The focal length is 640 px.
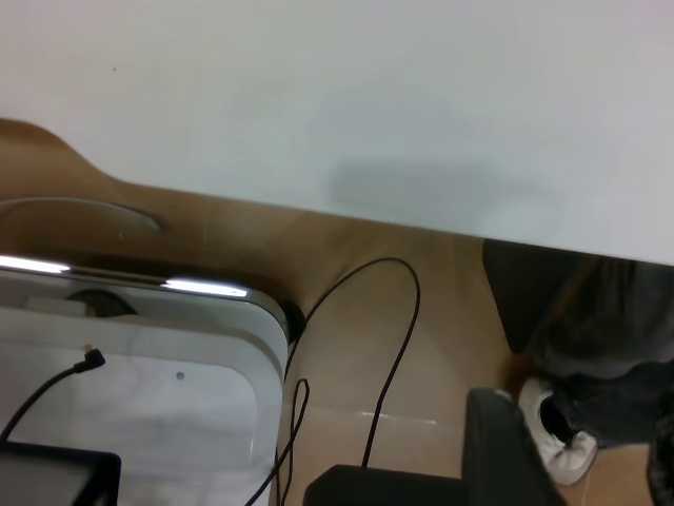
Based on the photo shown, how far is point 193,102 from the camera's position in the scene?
14.45 inches

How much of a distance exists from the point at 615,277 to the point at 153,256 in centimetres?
67.2

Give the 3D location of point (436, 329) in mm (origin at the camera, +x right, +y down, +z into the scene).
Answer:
(171, 116, 1040)

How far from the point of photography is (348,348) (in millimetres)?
1036

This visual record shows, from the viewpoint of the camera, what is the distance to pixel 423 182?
383mm

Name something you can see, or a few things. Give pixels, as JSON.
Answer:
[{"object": "looped black cable", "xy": [401, 350]}]

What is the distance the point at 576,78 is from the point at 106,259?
81.8 cm

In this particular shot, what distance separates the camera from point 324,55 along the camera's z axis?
0.366 m

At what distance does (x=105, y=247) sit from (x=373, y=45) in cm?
75.6

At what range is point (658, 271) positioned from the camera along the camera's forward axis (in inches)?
24.72

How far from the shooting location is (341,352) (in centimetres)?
103.8

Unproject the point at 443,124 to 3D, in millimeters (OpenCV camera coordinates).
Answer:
(66, -78, 377)

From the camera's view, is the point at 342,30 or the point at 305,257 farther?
the point at 305,257

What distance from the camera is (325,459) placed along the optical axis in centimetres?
107.3

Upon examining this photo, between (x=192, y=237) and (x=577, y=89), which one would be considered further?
(x=192, y=237)

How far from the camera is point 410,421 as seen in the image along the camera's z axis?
42.01 inches

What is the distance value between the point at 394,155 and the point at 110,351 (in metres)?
0.420

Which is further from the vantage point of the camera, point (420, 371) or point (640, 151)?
point (420, 371)
